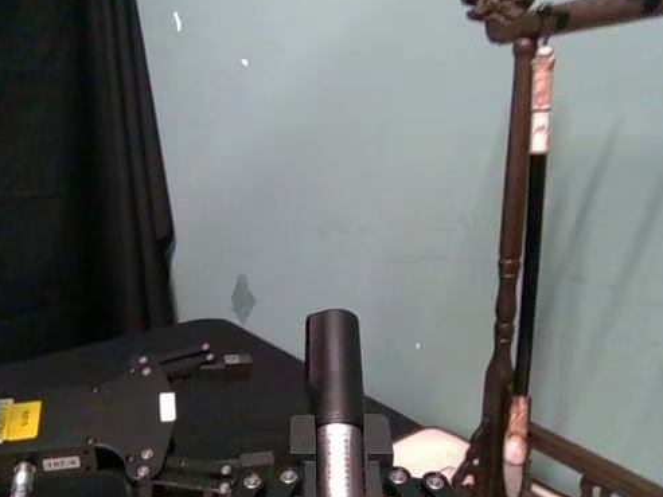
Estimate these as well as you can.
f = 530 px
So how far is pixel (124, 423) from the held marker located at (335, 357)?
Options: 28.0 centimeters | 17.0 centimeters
17.0 centimeters
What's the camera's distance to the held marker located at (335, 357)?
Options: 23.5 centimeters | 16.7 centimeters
16.7 centimeters
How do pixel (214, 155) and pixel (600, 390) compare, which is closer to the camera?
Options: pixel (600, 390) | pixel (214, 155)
pixel (600, 390)
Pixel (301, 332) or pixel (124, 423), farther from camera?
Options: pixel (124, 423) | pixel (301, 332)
pixel (301, 332)
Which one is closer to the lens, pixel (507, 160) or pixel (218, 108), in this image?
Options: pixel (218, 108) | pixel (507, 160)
pixel (507, 160)
